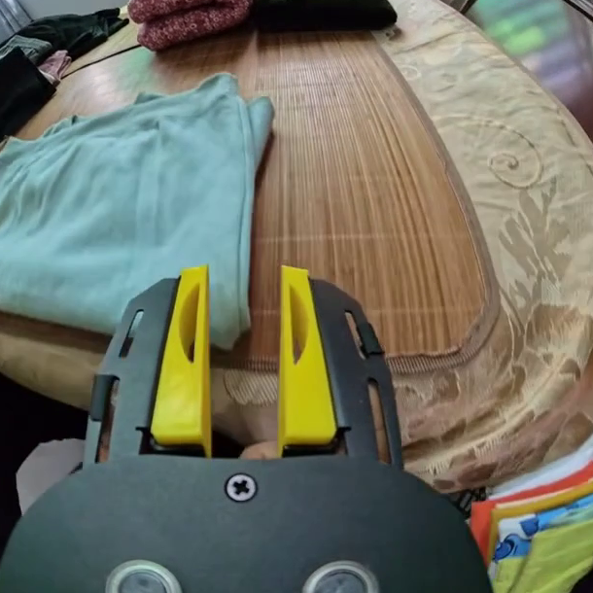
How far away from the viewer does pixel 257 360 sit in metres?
0.237

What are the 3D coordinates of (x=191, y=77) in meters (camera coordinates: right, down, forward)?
(-0.195, -0.449, 0.407)

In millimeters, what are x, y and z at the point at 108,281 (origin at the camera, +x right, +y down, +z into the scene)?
(-190, -14, 228)

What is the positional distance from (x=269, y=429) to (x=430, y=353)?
158 millimetres

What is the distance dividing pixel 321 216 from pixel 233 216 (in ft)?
0.310

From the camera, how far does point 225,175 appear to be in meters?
0.274

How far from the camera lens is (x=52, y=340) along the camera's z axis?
235mm

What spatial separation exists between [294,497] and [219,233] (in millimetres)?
238

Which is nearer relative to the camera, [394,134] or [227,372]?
[227,372]

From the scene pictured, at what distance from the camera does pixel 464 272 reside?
25.6 centimetres

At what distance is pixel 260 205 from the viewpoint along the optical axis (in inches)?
11.48

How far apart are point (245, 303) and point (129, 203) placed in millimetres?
198

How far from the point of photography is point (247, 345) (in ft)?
0.794

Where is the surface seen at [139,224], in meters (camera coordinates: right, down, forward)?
(-0.172, -0.081, 0.256)

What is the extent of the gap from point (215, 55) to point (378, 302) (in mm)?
623

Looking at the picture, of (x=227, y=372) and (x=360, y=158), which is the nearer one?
(x=227, y=372)

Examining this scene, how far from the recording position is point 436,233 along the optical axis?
10.70 inches

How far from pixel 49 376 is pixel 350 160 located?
1.564ft

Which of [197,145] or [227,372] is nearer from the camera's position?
[227,372]

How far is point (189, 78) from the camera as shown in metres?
0.407

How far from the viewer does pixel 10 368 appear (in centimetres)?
24.4
